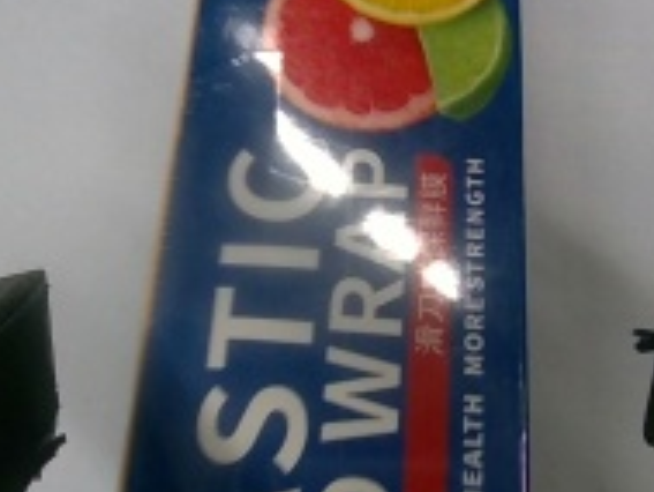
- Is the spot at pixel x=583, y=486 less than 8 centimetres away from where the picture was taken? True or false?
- False
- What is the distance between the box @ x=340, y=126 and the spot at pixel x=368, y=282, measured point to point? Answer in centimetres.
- Around 2.5 centimetres.
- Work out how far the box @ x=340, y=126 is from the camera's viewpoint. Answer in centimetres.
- Its depth is about 11.5 centimetres.
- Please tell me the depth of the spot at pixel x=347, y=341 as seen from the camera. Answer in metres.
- Close to 0.102 metres.
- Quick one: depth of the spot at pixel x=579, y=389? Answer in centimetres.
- 15.4 centimetres, roughly.
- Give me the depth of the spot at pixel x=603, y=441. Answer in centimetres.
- I'd estimate 15.0 centimetres.
